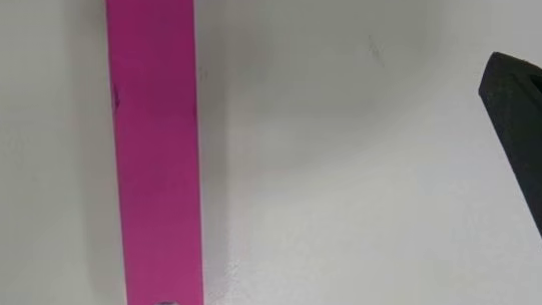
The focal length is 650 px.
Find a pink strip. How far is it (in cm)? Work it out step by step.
Pixel: (149, 77)
Opposite edges: (110, 78), (197, 74)
Apparent size = √((197 - 110)² + (78 - 74)²) = 87 px
Real size ≈ 2.0 cm
Depth = focal length × real size / apparent size = 650 × 2.0 / 87 = 14.9 cm
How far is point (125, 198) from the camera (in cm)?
15.7
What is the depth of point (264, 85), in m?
0.162
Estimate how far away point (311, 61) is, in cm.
16.1
